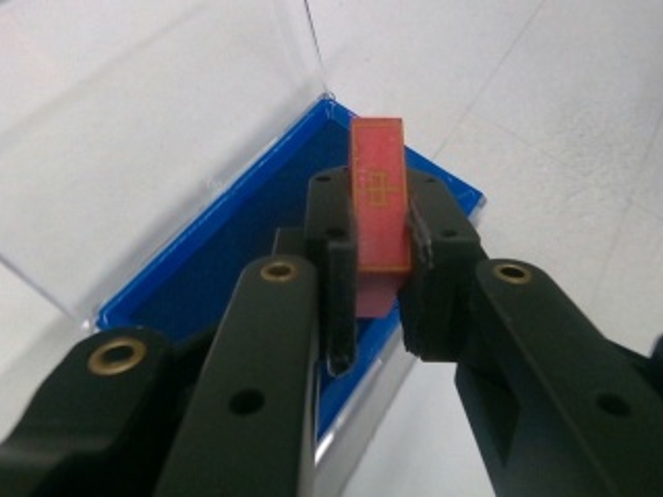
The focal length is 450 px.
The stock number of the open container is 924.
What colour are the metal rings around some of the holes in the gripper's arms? The rings are a brassy gold colour.
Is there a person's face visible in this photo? No, there isn't.
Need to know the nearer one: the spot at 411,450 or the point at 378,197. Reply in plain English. In the depth comparison of the spot at 411,450 and the point at 378,197, the closer one is the point at 378,197.
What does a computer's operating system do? It manages the computer's hardware and lets other programs run on it.
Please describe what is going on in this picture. A dark gripper is holding a reddish block with markings on it above an open container. The container has a blue tray and what looks like a clear lid, and it rests on a pale surface with faint lines.
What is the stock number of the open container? The open container's stock number is 924.
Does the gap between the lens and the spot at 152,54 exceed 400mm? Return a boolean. false
